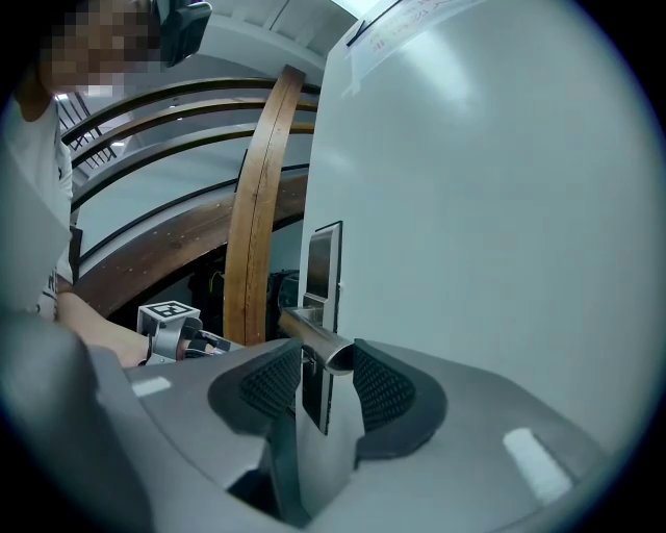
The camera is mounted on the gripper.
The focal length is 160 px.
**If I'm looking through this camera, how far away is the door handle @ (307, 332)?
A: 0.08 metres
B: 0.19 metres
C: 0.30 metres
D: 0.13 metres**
D

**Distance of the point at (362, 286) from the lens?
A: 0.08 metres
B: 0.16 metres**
B

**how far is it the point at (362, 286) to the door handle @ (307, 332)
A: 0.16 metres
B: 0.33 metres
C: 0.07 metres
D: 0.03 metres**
C

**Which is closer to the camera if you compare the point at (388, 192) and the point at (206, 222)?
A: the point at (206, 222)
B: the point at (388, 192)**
B

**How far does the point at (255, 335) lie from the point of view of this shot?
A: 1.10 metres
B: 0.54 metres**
B

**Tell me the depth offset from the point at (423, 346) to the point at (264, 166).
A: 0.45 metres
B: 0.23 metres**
A

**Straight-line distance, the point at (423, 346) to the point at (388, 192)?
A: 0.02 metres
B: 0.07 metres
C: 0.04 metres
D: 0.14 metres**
D

